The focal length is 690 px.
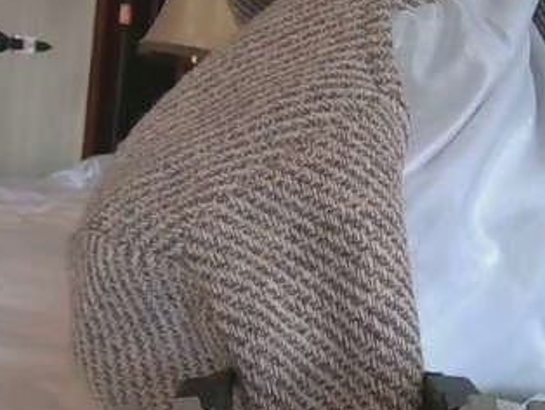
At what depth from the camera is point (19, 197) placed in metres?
1.33

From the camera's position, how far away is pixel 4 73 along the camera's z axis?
3.51 metres

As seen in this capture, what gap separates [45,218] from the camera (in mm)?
1079

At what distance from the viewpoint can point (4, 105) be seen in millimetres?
3528

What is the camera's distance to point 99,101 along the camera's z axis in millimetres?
3762

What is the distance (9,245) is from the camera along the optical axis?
0.79m

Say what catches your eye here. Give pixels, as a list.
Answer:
- jacket [299,228]

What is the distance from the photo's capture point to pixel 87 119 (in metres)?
3.81

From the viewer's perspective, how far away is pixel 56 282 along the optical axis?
663 millimetres
